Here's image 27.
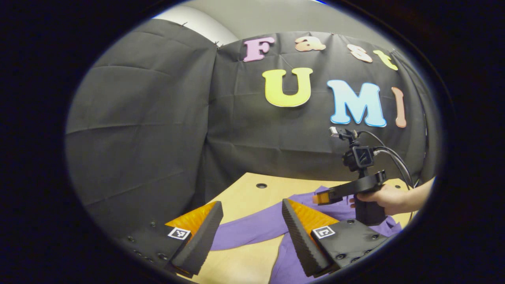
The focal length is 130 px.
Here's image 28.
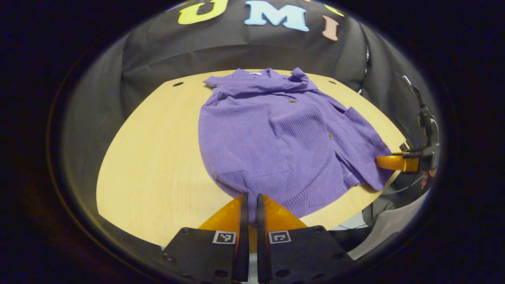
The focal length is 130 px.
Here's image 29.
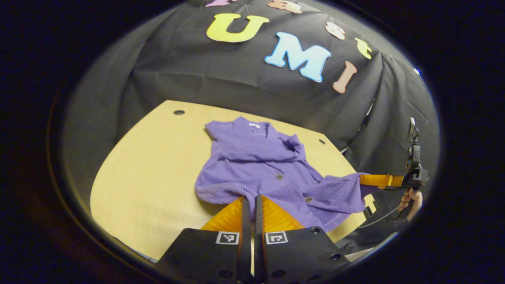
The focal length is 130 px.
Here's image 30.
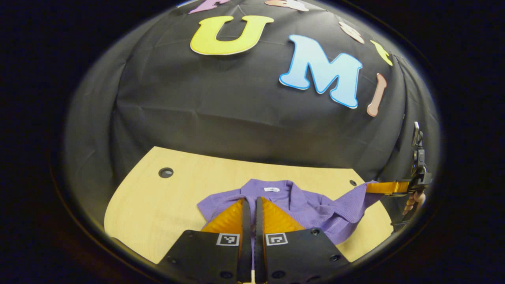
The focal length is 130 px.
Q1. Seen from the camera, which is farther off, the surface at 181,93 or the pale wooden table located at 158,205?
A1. surface at 181,93

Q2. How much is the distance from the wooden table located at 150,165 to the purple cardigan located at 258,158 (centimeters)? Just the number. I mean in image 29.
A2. 33.6

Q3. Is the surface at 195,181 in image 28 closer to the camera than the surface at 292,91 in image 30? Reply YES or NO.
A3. YES

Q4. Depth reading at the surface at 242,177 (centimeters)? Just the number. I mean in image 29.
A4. 33.7

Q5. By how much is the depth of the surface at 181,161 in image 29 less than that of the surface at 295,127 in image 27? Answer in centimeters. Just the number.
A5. 43.8

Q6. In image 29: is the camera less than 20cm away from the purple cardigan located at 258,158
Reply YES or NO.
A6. NO

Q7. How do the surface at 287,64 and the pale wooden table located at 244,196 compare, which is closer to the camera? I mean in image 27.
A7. pale wooden table located at 244,196

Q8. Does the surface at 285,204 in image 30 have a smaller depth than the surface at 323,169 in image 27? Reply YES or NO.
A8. YES

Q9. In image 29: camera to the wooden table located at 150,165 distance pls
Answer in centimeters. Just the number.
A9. 26.3

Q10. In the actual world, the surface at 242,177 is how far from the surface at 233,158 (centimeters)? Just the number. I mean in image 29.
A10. 7.5

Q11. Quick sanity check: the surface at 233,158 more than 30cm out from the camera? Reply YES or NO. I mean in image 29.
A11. YES

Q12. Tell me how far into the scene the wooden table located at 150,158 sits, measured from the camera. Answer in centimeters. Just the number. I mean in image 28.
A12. 18.5

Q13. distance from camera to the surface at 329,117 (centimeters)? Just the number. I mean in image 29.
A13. 84.5

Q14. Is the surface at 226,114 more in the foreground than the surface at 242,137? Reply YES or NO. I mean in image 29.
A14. NO

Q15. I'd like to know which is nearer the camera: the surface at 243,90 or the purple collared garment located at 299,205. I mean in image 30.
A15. purple collared garment located at 299,205

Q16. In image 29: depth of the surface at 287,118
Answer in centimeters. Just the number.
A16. 83.6

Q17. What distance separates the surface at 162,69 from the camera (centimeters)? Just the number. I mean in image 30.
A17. 37.5

